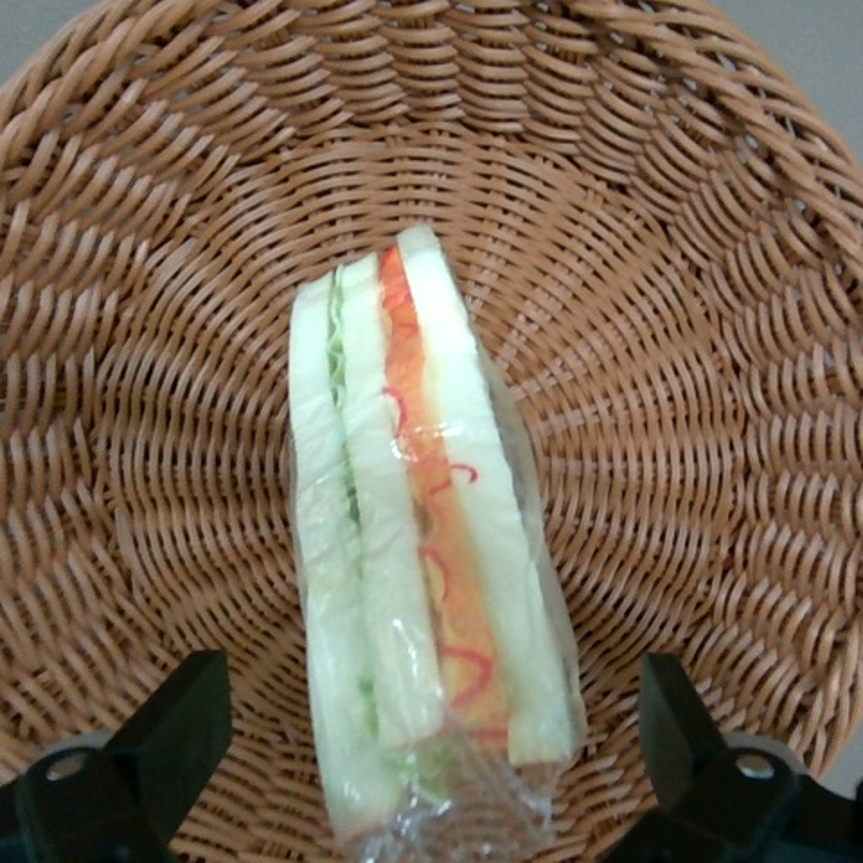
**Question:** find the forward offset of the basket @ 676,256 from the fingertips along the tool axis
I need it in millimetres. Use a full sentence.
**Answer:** The forward offset of the basket @ 676,256 from the gripper's fingertips along the tool axis is 78mm.

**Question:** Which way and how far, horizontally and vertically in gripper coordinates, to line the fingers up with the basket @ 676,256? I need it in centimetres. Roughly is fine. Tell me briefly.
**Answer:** The gripper should go 7cm right and 10cm up.

